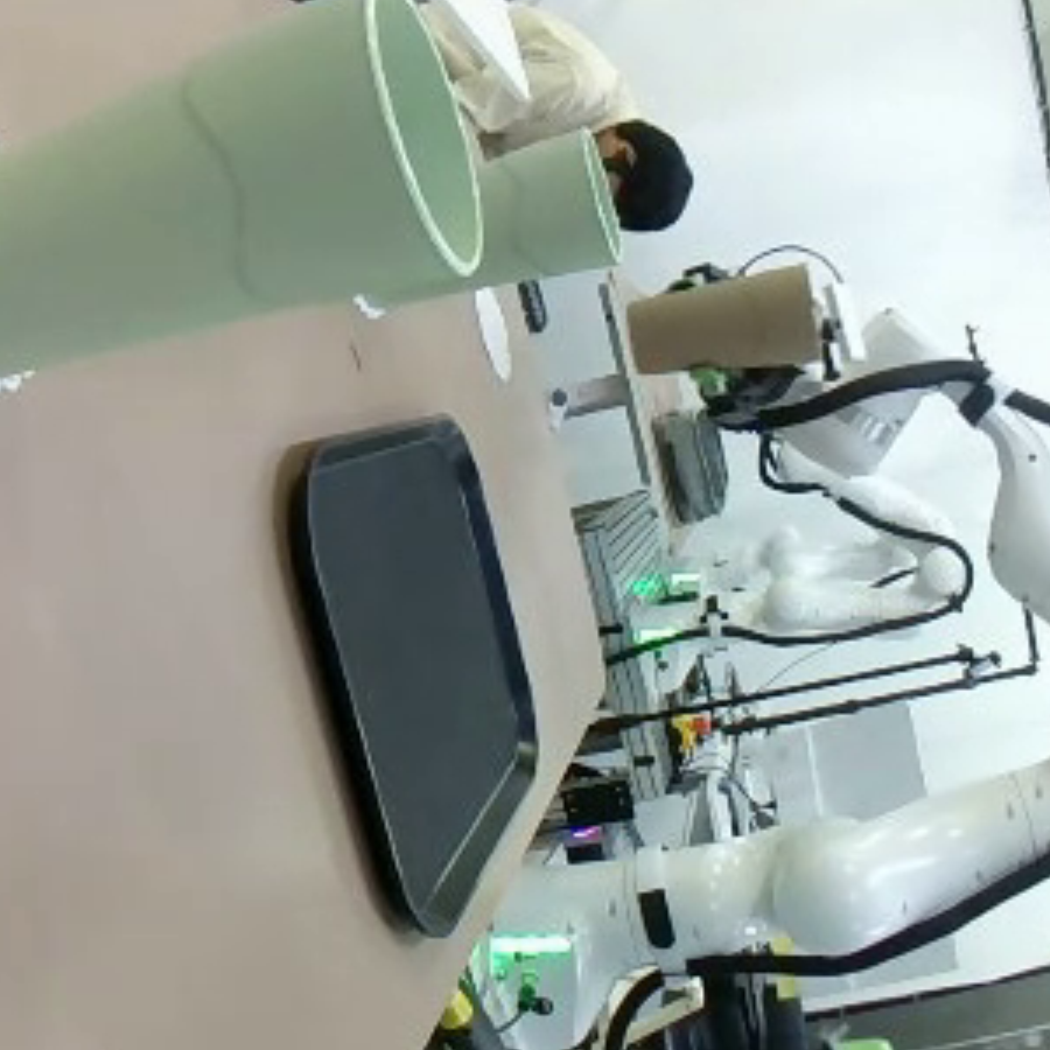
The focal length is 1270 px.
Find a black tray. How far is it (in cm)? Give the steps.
Location: (393, 551)
Endpoints: (365, 435), (475, 887)
Apparent span = √((475 - 365)² + (887 - 435)²) = 465 px
Physical span ≈ 27.8 cm
Distance = focal length × physical span / apparent span = 1270 × 27.8 / 465 = 75.9 cm
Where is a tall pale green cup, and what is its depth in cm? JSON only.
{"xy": [292, 173], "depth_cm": 28.8}
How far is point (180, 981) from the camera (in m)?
0.418
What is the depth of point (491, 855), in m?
0.831
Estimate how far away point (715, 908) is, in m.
1.120
